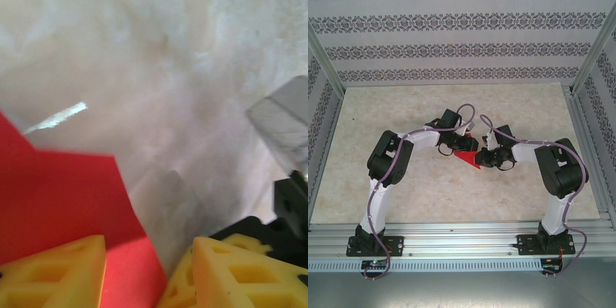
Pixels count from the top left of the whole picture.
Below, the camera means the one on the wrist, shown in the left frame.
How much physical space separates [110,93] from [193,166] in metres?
0.066

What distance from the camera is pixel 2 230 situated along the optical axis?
74mm

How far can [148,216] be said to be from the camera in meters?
0.124

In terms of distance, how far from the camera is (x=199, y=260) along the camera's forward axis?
3.31 inches

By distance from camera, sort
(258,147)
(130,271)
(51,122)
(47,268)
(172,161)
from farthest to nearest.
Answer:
(258,147)
(172,161)
(130,271)
(51,122)
(47,268)

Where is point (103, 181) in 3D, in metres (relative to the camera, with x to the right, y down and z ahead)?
(-0.020, 0.011, 0.102)

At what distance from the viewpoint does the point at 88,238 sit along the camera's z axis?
0.085 meters

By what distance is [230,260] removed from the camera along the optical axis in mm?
72

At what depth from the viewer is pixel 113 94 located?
4.28 inches

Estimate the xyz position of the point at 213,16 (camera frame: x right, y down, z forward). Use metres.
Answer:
(0.038, -0.088, 0.161)

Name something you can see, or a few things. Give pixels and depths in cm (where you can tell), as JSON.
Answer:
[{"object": "blurred grey block", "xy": [305, 122]}, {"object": "paper", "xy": [29, 199], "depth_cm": 8.0}]

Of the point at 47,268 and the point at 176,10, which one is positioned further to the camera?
the point at 176,10

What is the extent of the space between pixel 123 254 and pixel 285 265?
0.212 ft

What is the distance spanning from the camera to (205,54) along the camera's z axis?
0.155 metres

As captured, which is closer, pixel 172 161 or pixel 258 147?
pixel 172 161

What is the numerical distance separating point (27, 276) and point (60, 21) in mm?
86

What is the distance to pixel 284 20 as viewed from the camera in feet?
0.802

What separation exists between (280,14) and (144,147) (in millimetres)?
211
